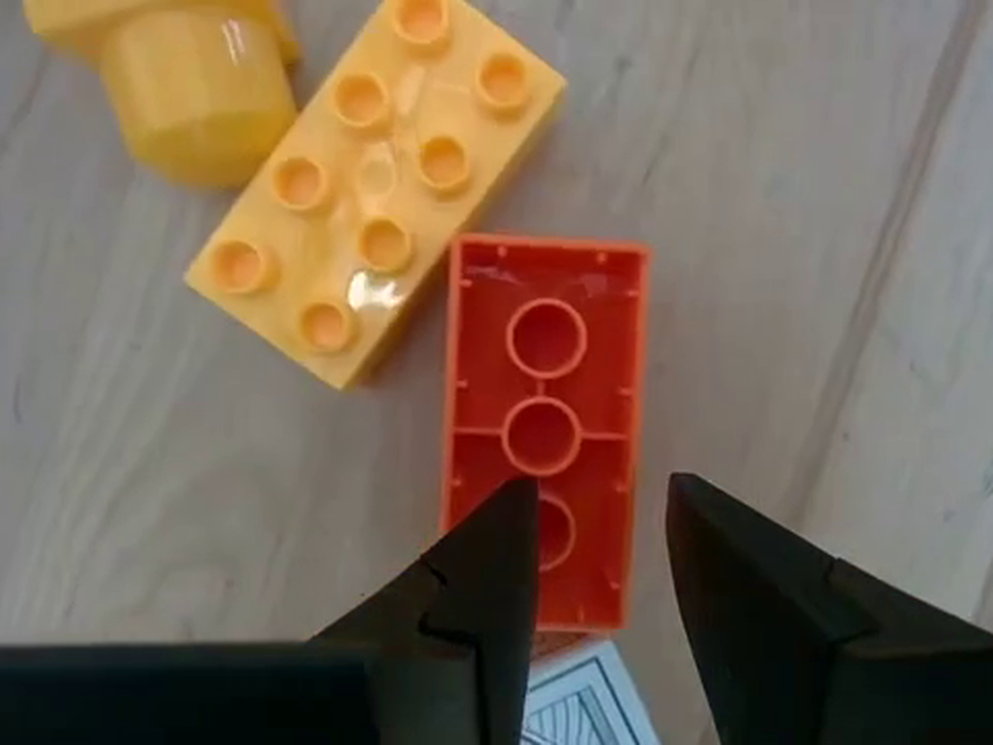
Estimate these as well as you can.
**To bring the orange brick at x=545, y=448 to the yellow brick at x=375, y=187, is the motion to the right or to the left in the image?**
left

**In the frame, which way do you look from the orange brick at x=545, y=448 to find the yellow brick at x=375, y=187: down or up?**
up

